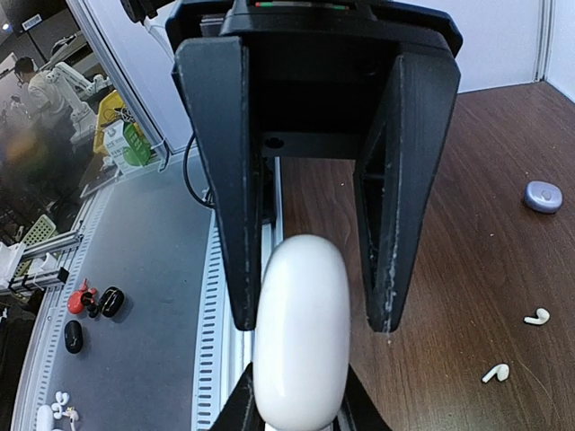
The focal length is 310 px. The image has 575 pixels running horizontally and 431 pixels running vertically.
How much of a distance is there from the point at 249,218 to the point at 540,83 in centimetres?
84.6

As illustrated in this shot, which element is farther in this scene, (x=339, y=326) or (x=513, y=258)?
(x=513, y=258)

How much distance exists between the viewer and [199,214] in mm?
540

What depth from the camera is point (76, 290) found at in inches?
18.88

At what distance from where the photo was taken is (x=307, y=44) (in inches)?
2.99

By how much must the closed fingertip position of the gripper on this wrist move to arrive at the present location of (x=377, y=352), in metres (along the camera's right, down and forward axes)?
(0.094, 0.099, 0.213)

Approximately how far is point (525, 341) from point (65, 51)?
3.366 ft

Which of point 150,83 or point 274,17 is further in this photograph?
point 150,83

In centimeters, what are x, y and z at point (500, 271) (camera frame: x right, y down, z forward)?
(26.1, 7.3, 31.4)

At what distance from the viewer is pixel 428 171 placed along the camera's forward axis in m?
0.071

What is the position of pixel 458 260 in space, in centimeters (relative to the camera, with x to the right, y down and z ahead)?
(21.1, 6.0, 34.4)

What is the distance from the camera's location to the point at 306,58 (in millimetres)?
81

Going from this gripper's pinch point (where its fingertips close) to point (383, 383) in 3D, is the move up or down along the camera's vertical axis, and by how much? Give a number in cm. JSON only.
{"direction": "down", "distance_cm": 12.7}

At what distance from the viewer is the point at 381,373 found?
28.8cm

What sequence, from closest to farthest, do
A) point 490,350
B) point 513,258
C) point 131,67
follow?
point 490,350 < point 513,258 < point 131,67

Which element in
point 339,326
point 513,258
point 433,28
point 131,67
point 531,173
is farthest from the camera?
point 131,67

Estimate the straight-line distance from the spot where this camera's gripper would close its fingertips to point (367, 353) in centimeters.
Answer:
25.2

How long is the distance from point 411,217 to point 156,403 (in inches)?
16.13

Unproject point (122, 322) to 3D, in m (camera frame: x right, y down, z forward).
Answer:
(-0.275, 0.178, 0.421)

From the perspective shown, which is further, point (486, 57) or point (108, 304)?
point (486, 57)

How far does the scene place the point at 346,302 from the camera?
0.068 metres

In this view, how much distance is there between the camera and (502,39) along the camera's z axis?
0.519m

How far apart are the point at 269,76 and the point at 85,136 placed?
130.1 centimetres

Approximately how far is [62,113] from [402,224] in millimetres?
1417

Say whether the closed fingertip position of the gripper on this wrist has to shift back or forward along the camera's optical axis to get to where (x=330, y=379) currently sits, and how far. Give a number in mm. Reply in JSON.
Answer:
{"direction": "back", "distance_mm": 35}

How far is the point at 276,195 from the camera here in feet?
1.693
